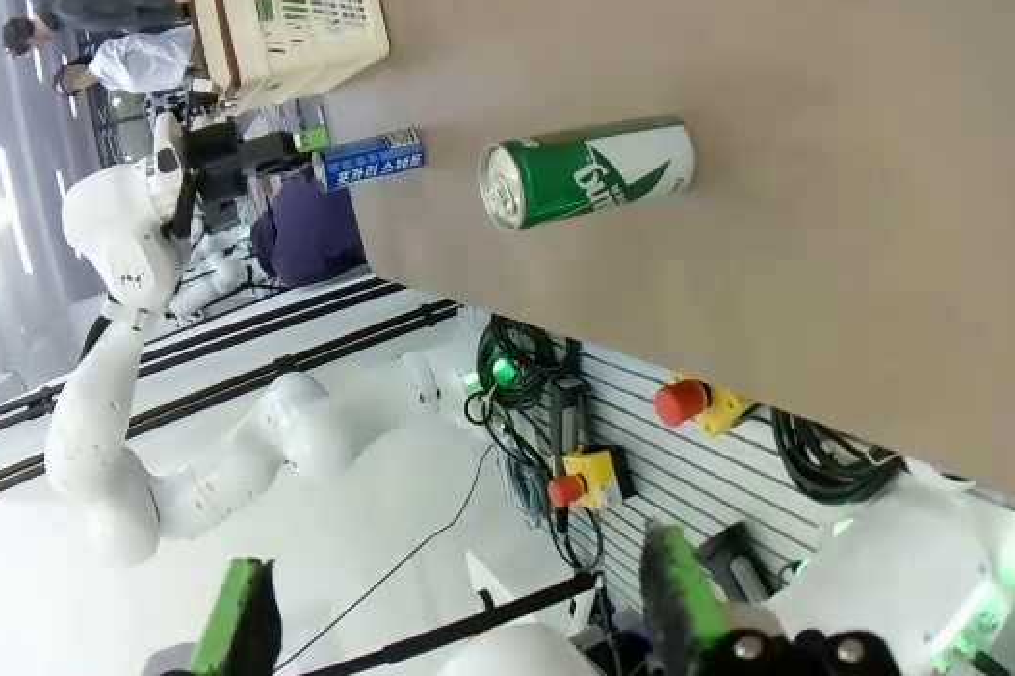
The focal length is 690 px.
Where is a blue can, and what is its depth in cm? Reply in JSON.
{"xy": [374, 160], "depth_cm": 82.0}
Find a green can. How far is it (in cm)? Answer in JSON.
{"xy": [588, 174], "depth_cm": 38.4}
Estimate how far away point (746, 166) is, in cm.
38.3
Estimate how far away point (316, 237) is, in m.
2.28
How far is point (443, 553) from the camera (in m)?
1.87
